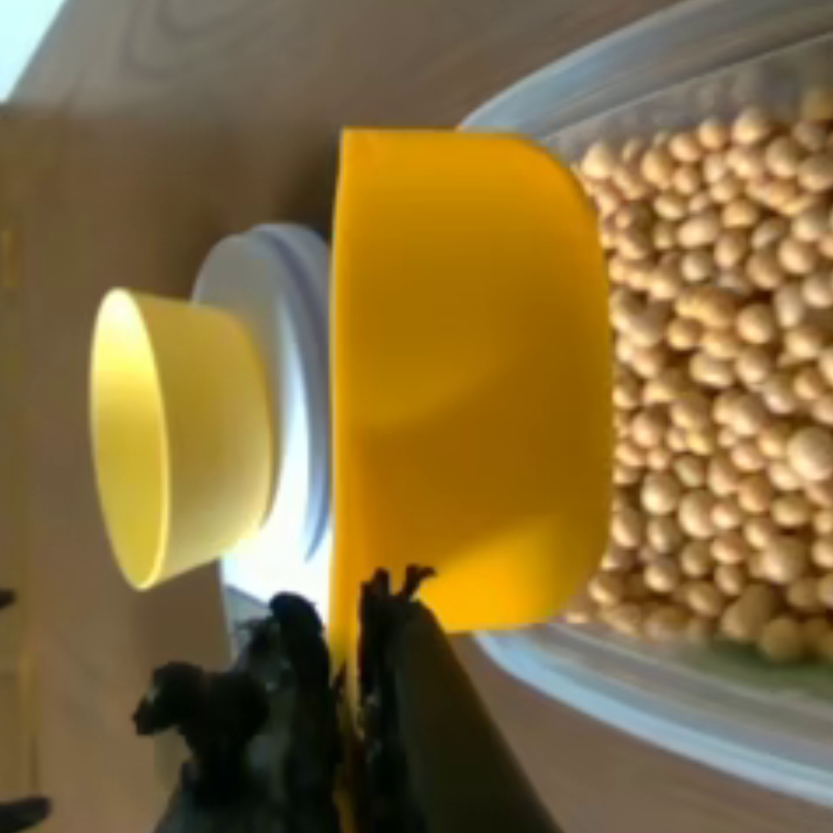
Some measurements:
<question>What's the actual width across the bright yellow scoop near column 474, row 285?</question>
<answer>about 3.0cm</answer>
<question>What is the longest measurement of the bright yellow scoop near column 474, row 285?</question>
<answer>about 5.5cm</answer>
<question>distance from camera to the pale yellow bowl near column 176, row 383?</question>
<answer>about 41.5cm</answer>
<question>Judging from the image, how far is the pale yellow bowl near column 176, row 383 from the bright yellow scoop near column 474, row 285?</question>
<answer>about 30.2cm</answer>
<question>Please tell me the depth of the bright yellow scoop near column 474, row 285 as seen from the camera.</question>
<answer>about 12.1cm</answer>
